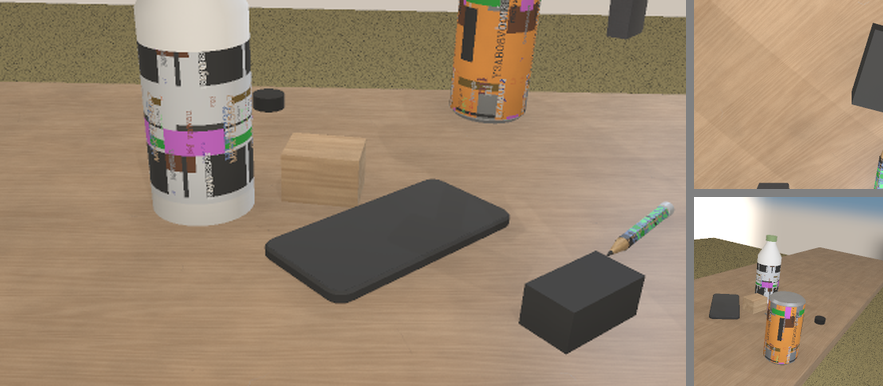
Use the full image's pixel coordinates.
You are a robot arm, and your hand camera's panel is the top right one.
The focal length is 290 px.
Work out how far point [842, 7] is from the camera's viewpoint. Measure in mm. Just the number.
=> 203
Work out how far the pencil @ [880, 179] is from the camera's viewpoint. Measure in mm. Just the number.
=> 247
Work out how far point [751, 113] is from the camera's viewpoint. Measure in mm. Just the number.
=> 255
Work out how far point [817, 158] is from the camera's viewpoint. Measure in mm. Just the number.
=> 261
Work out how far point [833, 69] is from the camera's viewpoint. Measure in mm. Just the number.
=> 224
